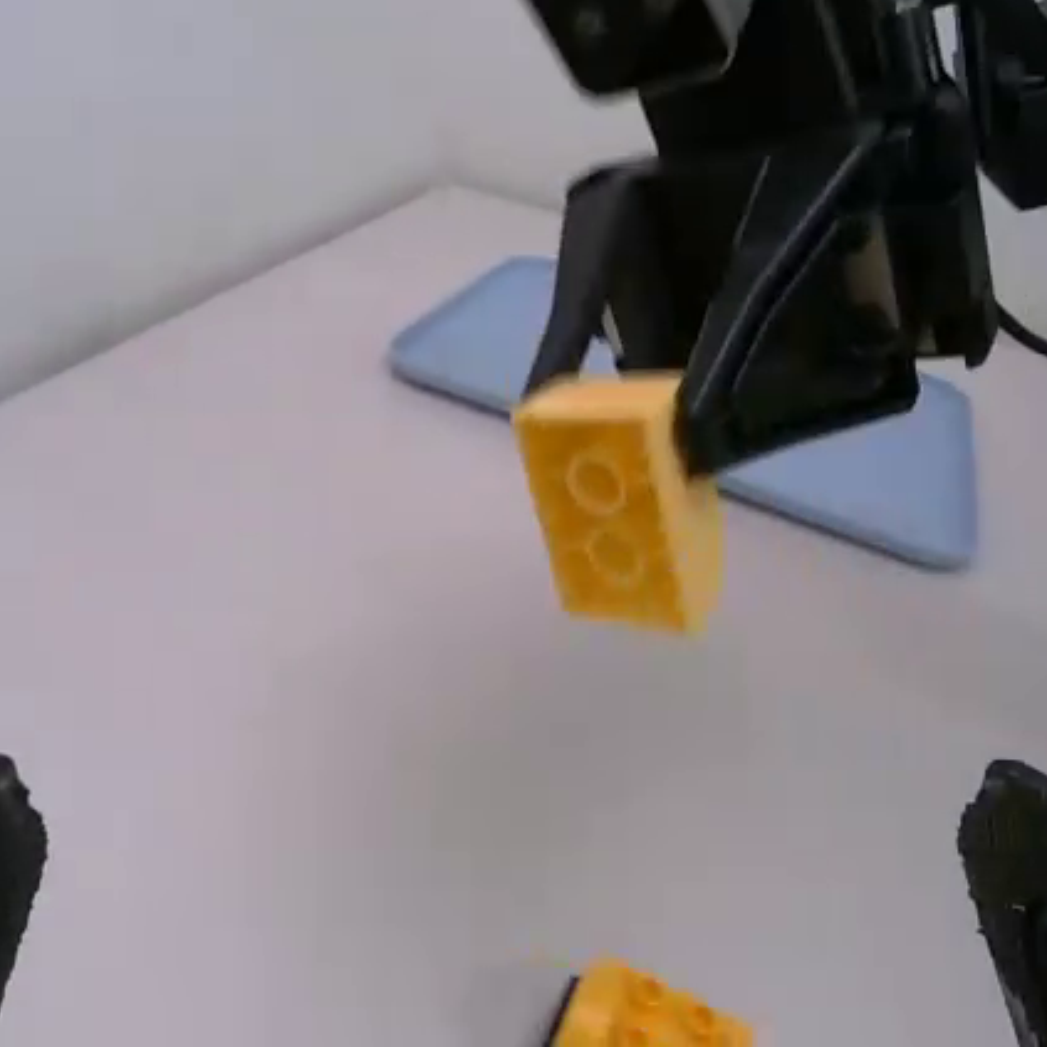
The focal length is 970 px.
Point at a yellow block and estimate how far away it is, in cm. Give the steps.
Pixel: (620, 503)
Edges: (592, 376), (660, 629)
Size in pixels = sqrt((660 - 592)^2 + (629 - 376)^2) = 262 px
True size ≈ 5.0 cm
Depth = focal length * true size / size in pixels = 970 * 5.0 / 262 = 18.5 cm
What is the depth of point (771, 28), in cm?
22.1
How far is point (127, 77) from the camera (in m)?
0.562
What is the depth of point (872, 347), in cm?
21.5
